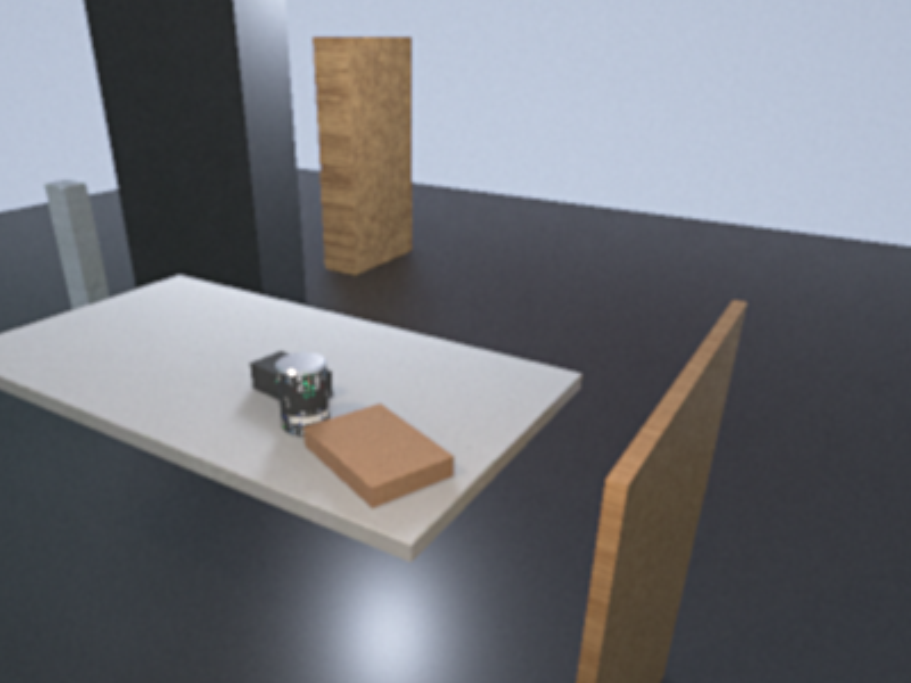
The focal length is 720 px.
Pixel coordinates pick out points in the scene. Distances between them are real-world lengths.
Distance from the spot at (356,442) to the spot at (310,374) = 0.122 m
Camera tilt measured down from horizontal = 23°
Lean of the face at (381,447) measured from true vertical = 90°
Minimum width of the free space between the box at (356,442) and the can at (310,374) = 0.016 m
